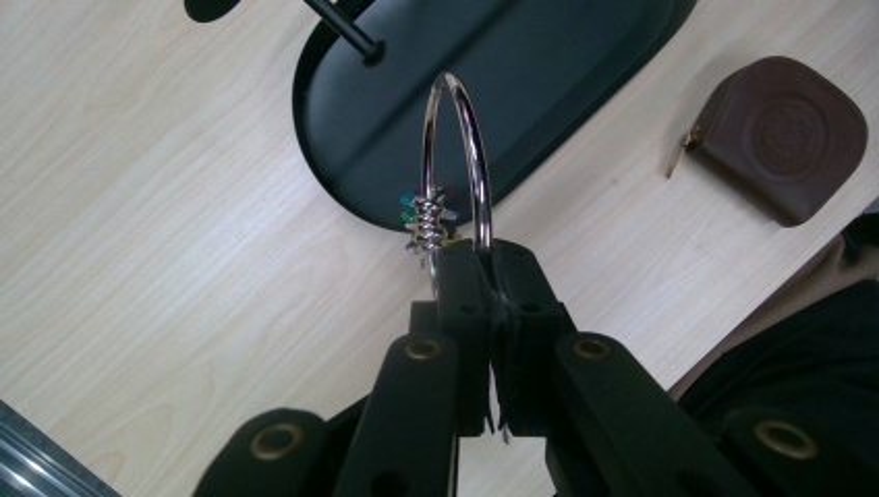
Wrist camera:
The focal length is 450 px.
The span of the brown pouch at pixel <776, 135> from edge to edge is 11 cm.
